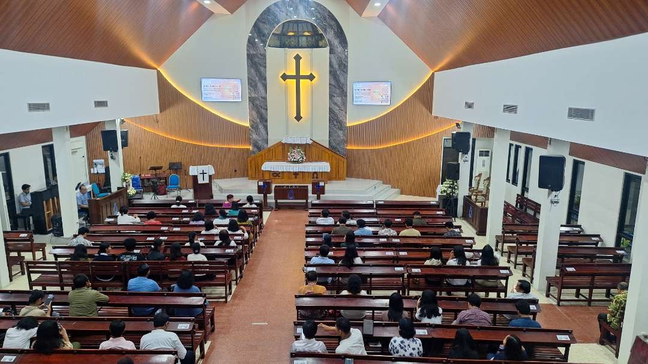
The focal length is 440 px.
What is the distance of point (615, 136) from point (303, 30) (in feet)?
43.8

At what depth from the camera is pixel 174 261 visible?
7.05 m

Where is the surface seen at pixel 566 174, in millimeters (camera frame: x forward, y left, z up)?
(10133, -5589, 180)

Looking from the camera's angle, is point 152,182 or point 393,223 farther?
point 152,182

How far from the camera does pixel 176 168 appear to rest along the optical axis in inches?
618

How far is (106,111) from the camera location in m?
11.5

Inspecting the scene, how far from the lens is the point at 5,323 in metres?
5.08

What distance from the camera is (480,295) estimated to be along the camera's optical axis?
7.88 meters

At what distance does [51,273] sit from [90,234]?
1766 mm

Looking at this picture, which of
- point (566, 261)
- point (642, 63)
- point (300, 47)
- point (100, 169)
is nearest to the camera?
point (642, 63)

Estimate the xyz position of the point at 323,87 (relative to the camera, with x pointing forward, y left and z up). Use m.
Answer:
(16.72, 0.01, 3.60)

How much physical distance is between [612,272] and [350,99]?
11.2 metres

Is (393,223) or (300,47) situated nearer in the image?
(393,223)

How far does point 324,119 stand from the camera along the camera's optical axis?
667 inches

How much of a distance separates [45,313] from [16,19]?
499 centimetres

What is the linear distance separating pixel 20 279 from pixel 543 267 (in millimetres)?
9655

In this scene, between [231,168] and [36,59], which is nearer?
[36,59]

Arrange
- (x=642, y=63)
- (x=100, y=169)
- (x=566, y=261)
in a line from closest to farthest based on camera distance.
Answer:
(x=642, y=63)
(x=566, y=261)
(x=100, y=169)

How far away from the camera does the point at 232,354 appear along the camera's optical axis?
5840mm

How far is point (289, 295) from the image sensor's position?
25.2 feet

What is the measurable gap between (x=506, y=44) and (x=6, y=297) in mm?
9334

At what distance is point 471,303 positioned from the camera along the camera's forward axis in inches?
207

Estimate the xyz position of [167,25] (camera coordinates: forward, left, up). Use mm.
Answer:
(13047, 4652, 4644)
